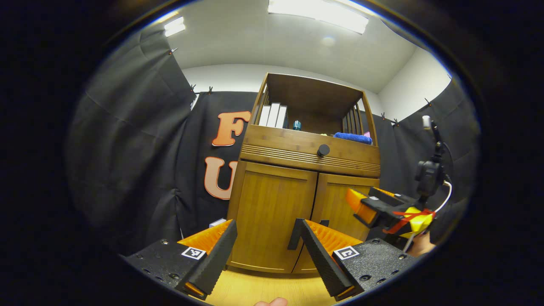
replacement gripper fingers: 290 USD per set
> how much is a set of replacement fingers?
290 USD
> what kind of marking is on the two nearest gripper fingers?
square black-and-white tags
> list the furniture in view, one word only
Cabinet
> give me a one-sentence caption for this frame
A gripper with orange-lined fingers faces a wooden cabinet in a space hung with black cloth.
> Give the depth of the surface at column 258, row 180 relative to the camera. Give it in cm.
Approximately 44.8cm.
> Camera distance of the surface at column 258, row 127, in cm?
Approximately 51.0cm.
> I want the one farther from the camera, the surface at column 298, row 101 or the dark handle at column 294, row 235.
The surface at column 298, row 101.
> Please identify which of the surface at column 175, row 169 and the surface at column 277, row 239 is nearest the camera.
The surface at column 277, row 239.
